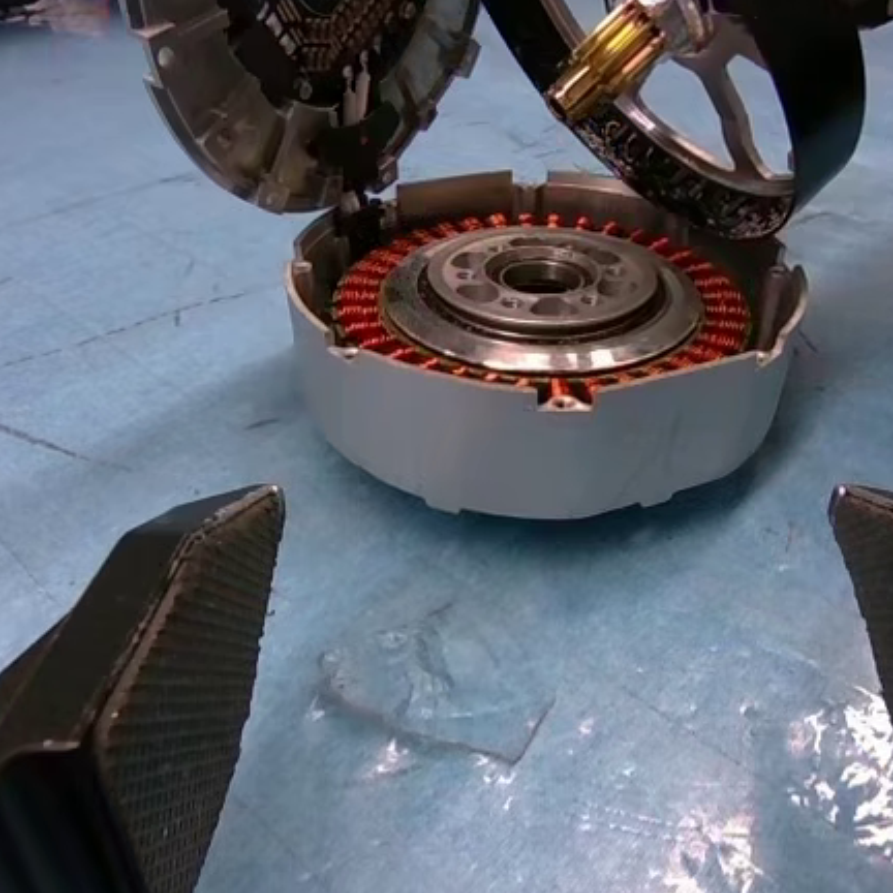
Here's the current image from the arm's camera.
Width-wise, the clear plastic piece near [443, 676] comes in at 2.9 cm.
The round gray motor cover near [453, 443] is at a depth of 12.3 cm.
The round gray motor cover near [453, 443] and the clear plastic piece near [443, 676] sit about 3.4 cm from each other.
